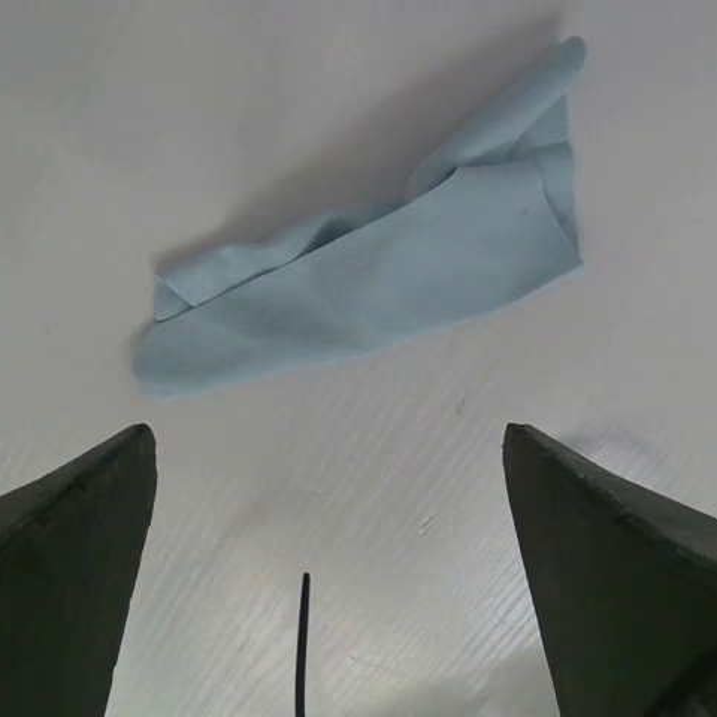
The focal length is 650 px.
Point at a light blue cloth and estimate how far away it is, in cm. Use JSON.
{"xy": [374, 272], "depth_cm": 18.1}
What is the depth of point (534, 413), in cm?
22.3
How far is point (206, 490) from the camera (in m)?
0.217
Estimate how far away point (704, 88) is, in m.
0.192
